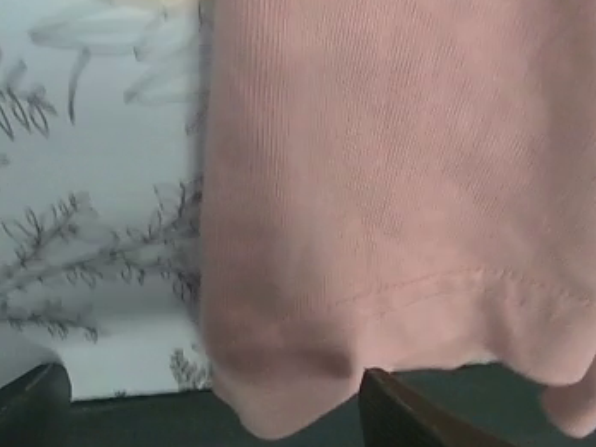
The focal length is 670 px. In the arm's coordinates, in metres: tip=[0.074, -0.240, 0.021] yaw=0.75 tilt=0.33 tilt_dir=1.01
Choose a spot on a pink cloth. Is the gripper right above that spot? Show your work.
Pink cloth: pixel (490, 137)
Spot straight below the gripper: (198, 359)
Offset right in the image ≈ 0.063 m
Offset up in the image ≈ 0.045 m
Image right, in the arm's axes = (cos(yaw), sin(yaw)) = (cos(0.75), sin(0.75)) = (0.732, 0.682)
Image up, in the arm's axes = (-sin(yaw), cos(yaw)) = (-0.682, 0.732)
Move = offset right * image right + offset up * image up = 0.063 * (0.732, 0.682) + 0.045 * (-0.682, 0.732) = (0.015, 0.076) m
Target = tip + move = (0.074, -0.240) + (0.015, 0.076) = (0.089, -0.164) m
Length of the move = sqrt(0.015^2 + 0.076^2) = 0.077 m
Lined up (within 0.02 m)? 0.077 >= 0.02, so no
